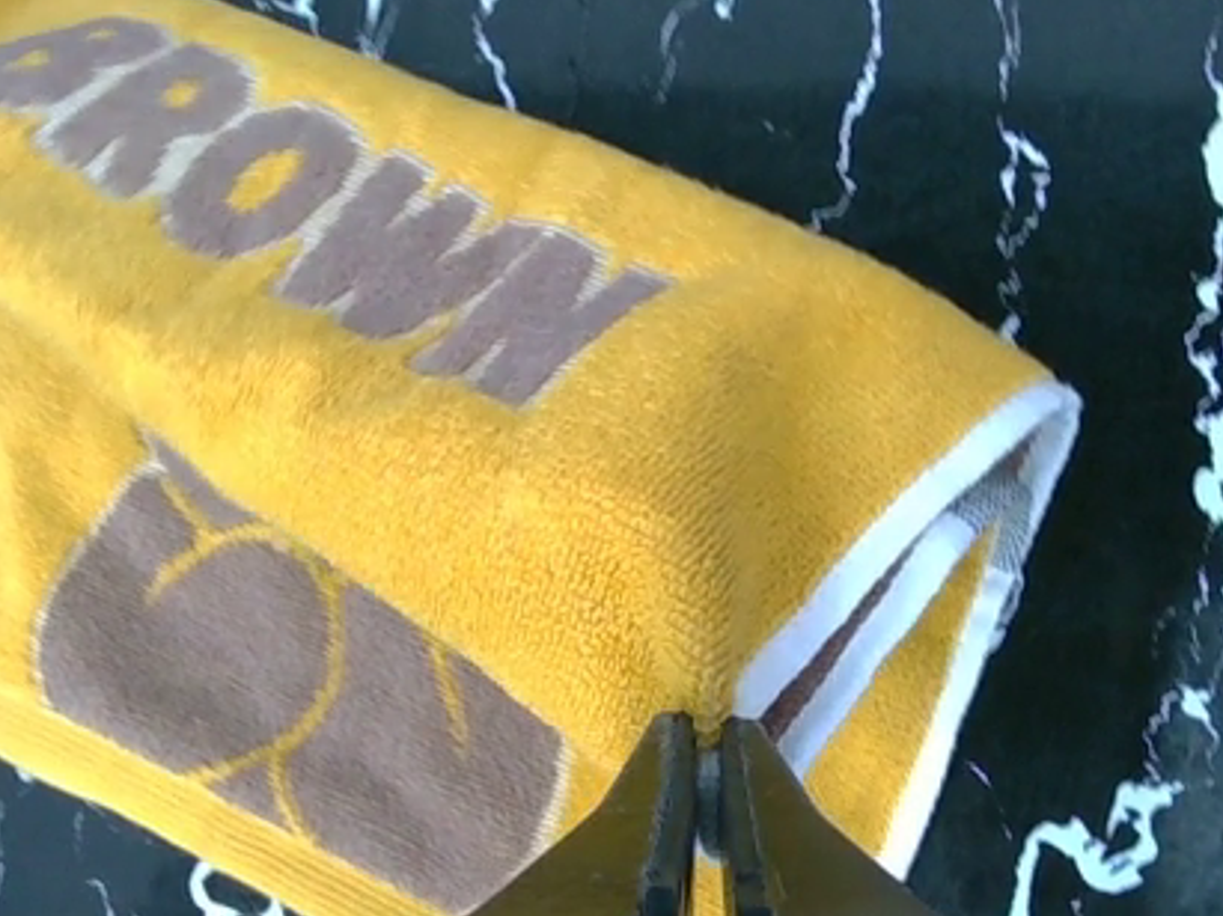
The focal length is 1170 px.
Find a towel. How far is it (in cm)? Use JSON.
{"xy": [361, 441], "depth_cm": 17.1}
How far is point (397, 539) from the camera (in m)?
0.17
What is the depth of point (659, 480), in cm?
15.3
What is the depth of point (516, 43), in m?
0.23
